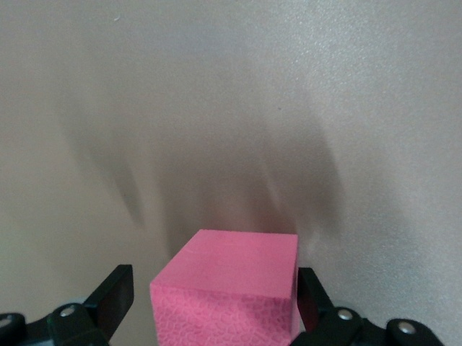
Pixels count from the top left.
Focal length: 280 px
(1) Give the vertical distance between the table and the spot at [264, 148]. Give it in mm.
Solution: 0 millimeters
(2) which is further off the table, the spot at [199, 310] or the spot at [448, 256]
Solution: the spot at [199, 310]
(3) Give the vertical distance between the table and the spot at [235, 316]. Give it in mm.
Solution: 57 millimeters
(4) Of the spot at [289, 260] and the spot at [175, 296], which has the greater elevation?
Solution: the spot at [175, 296]
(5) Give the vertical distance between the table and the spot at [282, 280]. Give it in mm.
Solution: 45 millimeters
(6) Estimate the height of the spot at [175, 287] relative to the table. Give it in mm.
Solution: 58 millimeters
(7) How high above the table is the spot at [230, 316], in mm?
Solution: 57 millimeters
